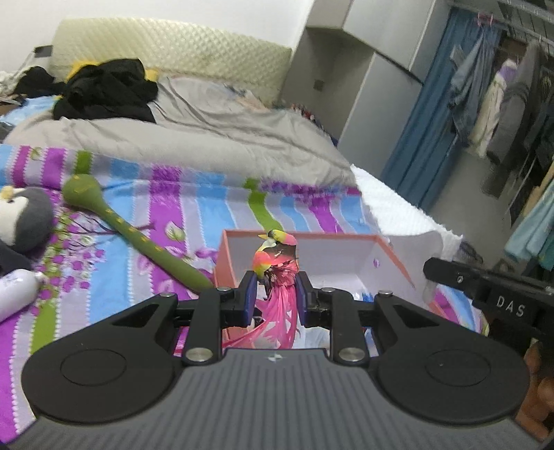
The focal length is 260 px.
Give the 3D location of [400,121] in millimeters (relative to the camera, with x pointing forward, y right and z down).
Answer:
(2123, 1170, -903)

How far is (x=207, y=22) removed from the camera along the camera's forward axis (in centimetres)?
142.7

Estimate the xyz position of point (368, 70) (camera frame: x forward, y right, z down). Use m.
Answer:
(1.644, 0.697, -1.116)

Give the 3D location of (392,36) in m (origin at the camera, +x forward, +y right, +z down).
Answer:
(1.471, 0.882, -1.384)

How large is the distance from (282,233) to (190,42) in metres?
1.868

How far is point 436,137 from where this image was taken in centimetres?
189.9

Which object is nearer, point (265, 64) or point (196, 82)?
point (196, 82)

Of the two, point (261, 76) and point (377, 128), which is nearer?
point (261, 76)

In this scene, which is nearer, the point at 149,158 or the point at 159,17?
the point at 149,158

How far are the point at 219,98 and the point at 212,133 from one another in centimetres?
25.1

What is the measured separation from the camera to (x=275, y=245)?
0.171 meters

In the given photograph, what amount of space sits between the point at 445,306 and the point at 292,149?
73.7 centimetres

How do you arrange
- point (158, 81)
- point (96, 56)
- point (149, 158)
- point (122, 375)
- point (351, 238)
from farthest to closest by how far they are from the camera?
point (96, 56), point (158, 81), point (149, 158), point (351, 238), point (122, 375)

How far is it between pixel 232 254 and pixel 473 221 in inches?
88.90

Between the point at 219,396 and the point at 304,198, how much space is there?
2.408ft

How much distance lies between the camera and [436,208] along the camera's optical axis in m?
2.128

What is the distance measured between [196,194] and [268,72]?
62.70 inches

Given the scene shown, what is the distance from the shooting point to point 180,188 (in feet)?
1.999

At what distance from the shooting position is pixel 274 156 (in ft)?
2.905

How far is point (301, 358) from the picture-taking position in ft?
0.193

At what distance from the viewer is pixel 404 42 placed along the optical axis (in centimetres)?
153.1

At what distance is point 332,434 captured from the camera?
3.5cm

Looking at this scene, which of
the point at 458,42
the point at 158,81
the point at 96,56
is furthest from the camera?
the point at 458,42
